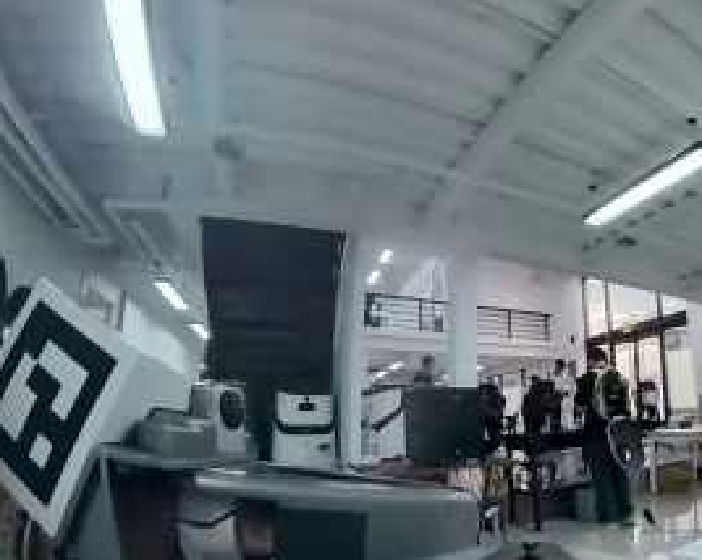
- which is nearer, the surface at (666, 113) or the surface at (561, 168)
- The surface at (666, 113).
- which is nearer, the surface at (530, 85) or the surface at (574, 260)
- The surface at (530, 85).
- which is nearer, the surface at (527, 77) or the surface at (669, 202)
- The surface at (527, 77).
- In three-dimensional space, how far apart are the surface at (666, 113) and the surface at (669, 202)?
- Approximately 3.8ft.
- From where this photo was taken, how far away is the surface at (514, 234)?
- It's roughly 12.0ft from the lens.
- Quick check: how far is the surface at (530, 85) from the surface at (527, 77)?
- About 0.2ft, straight-line.
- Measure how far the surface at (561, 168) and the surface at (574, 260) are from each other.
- 4.7ft
